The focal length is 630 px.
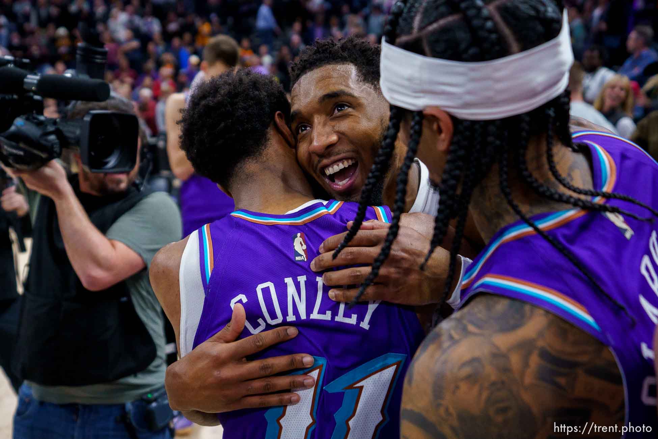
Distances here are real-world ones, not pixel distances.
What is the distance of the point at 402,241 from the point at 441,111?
50 centimetres

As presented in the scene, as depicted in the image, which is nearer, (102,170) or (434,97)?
(434,97)

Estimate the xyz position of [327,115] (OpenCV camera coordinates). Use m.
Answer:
(-0.01, -0.33, 2.02)

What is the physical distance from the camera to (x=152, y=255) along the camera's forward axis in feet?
7.88

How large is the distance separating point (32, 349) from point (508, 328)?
186cm

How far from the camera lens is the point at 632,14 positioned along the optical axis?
10359mm

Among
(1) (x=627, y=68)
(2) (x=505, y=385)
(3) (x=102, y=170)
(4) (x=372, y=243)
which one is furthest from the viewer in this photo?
(1) (x=627, y=68)

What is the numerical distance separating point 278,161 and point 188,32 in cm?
1510

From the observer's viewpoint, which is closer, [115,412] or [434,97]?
[434,97]

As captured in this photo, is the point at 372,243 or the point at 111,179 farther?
the point at 111,179

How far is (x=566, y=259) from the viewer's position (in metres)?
1.09

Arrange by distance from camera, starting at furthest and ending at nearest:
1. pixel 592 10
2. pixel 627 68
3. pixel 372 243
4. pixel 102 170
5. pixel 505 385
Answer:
pixel 592 10
pixel 627 68
pixel 102 170
pixel 372 243
pixel 505 385

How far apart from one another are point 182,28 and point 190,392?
15574 millimetres

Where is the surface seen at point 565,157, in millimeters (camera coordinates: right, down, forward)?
(460, -120, 1233)

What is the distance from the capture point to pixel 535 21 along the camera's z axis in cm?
111

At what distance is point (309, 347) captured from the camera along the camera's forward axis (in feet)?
5.07

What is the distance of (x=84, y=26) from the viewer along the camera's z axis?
2.31 meters

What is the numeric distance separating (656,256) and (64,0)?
56.3ft

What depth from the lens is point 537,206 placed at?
1.18 metres

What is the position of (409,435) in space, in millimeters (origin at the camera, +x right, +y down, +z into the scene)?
(141, 378, 1110)

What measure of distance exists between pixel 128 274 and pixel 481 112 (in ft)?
5.31

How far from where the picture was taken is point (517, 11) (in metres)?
1.10

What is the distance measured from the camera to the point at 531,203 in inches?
46.5
